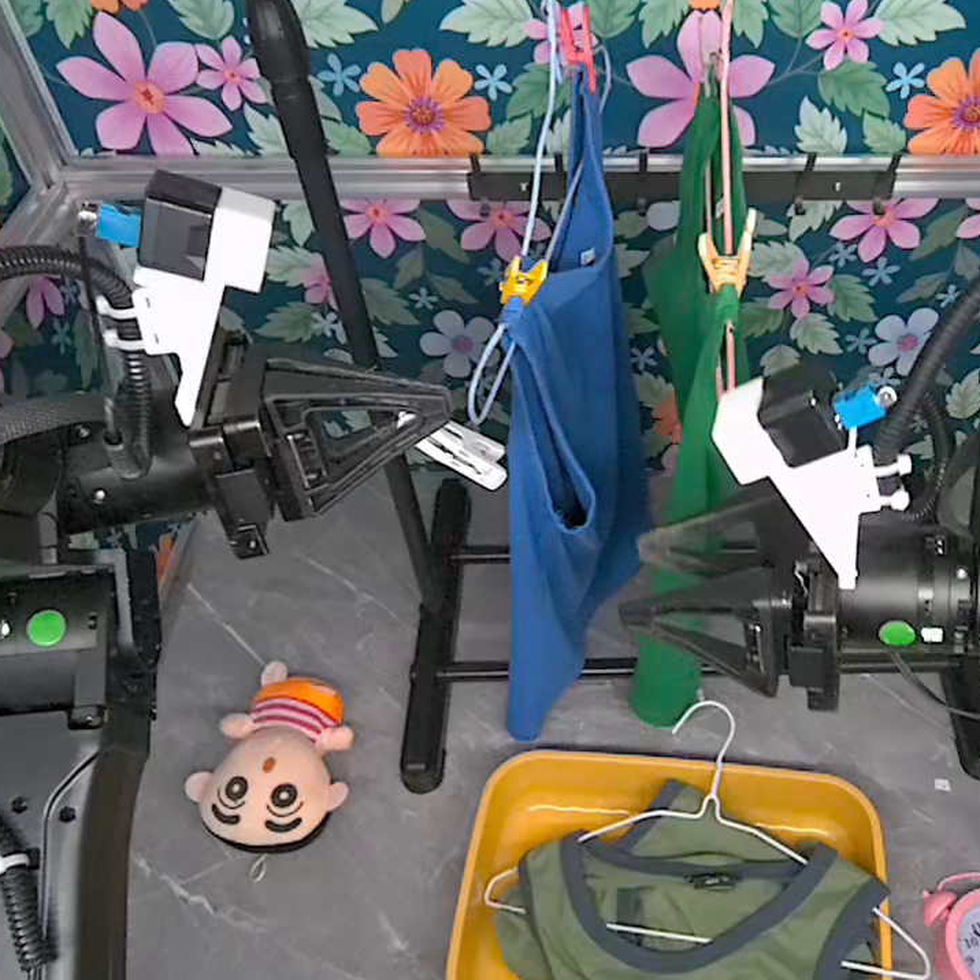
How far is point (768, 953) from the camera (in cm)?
77.6
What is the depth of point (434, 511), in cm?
116.6
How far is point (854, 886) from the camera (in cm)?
82.4
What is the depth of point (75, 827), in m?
0.40
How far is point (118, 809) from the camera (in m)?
0.43
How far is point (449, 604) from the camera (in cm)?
107.3
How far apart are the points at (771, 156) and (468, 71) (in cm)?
28.7
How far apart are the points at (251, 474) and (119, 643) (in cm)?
10.1
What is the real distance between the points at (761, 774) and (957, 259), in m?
0.57
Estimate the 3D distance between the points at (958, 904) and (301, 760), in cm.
59.4
